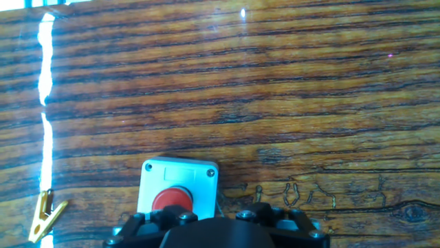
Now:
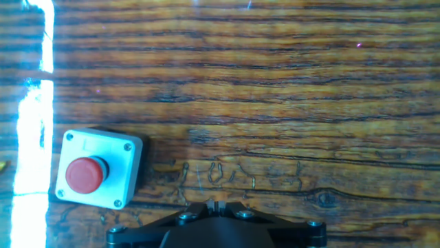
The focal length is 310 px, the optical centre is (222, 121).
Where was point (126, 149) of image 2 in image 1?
[209, 175]
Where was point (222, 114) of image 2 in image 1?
[293, 130]
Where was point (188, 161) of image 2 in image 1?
[261, 184]
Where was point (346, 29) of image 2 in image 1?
[414, 32]
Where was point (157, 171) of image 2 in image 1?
[228, 197]
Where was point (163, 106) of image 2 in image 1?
[229, 127]
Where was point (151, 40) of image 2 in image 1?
[213, 60]
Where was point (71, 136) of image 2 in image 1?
[150, 166]
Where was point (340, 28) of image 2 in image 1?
[408, 31]
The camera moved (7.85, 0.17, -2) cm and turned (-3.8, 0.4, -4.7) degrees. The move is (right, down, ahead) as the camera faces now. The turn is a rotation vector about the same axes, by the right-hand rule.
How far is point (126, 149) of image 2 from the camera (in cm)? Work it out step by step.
In image 1: (209, 175)
Lens distortion: small
Without the rotation = (209, 175) rotated by (3.8, -0.4, 4.7) degrees = (203, 153)
Parallax in x = 203 − 126 = 77 px
Pixels from centre = 203 − 222 = -19 px
Depth = (focal length × move right − pixels from centre × move ahead) ÷ parallax = (310 × 7.85 − (-19) × (-2)) ÷ 77 = (2433.5 − 38) ÷ 77 = 2395.5 ÷ 77 = 31.1 cm
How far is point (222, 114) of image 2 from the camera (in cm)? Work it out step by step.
In image 1: (293, 130)
Lens distortion: small
Without the rotation = (293, 130) rotated by (3.8, -0.4, 4.7) degrees = (291, 115)
Parallax in x = 291 − 222 = 69 px
Pixels from centre = 291 − 222 = 69 px
Depth = (focal length × move right − pixels from centre × move ahead) ÷ parallax = (310 × 7.85 − 69 × (-2)) ÷ 69 = (2433.5 − (-138)) ÷ 69 = 2571.5 ÷ 69 = 37.3 cm
